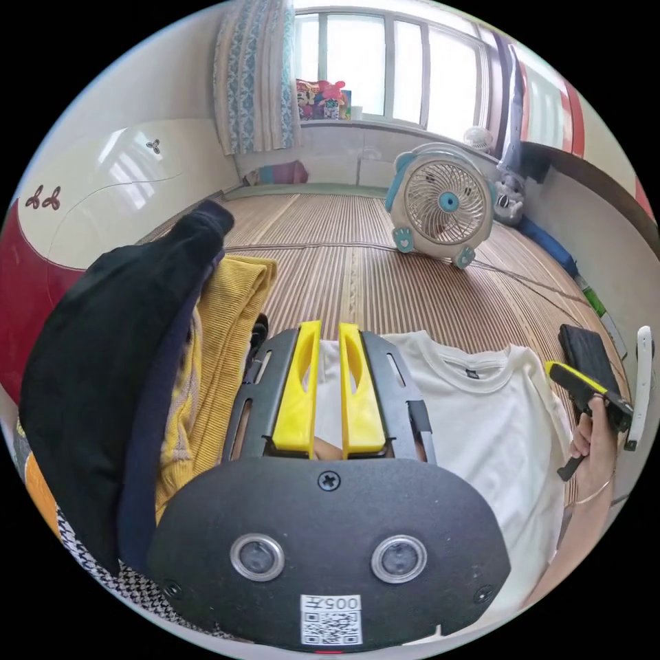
- What's the camera depth reading for point 385,231 (cm)? Roughly is fine.
= 69
- depth of point 212,424
Measure in cm. Roughly is fine.
= 16
- For this image, determine the depth of point 296,163. Measure in cm. Roughly is fine.
= 124
- How distant is point 212,424 from point 482,378 (cm)? Roughly is fine.
= 43
